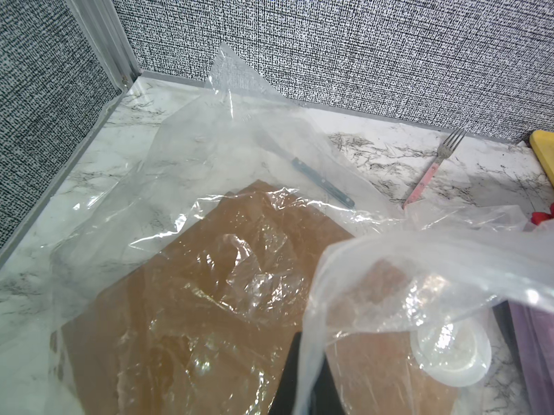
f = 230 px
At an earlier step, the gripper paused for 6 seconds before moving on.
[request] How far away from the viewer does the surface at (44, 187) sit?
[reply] 36.9 cm
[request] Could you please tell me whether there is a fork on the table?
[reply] Yes, there is.
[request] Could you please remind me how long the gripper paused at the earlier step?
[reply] 6 seconds
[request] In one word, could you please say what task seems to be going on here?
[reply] Bagging
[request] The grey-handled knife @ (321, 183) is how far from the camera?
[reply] 33.9 cm
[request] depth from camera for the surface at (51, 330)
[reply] 24.3 cm
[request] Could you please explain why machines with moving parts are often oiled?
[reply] Oil reduces friction between the moving parts, so they wear more slowly and run more smoothly.
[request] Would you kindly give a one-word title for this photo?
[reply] Tabletop
